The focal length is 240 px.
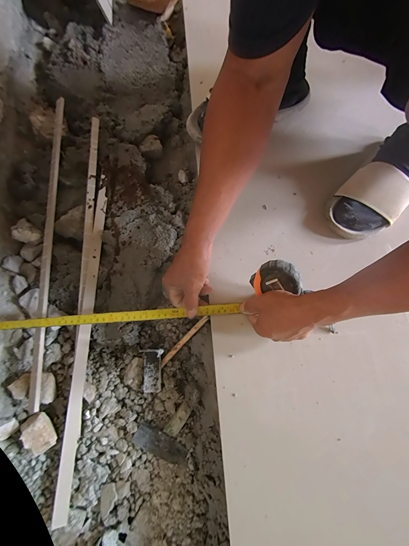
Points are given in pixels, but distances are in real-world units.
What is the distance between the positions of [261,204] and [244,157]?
170 millimetres

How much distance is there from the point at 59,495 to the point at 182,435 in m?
0.196

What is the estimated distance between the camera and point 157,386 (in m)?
0.419

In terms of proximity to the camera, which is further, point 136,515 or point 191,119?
point 191,119

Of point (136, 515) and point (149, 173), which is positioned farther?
point (149, 173)

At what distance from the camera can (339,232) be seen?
1.411ft

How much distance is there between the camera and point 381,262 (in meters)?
0.268

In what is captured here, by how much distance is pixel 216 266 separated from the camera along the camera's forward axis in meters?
0.422

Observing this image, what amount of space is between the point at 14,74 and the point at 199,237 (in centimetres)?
55.7

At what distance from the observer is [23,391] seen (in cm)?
38.1

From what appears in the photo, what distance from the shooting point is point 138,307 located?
0.428 m

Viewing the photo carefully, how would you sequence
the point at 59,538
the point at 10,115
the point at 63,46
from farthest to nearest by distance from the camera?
the point at 63,46 > the point at 10,115 > the point at 59,538

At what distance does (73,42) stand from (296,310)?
2.484ft

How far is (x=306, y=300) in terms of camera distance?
11.66 inches

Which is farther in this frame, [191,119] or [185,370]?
[191,119]

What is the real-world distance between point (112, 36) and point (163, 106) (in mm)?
256

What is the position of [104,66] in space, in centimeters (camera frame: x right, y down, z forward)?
(-23.3, -48.4, 55.9)

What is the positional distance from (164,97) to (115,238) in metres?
0.364

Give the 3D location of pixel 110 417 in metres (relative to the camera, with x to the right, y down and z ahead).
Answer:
(-0.161, 0.247, 0.410)

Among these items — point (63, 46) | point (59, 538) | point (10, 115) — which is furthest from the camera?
point (63, 46)

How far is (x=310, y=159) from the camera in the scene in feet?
1.605

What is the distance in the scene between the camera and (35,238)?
44.1 cm

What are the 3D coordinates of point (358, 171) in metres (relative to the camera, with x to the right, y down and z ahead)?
(0.289, -0.189, 0.448)
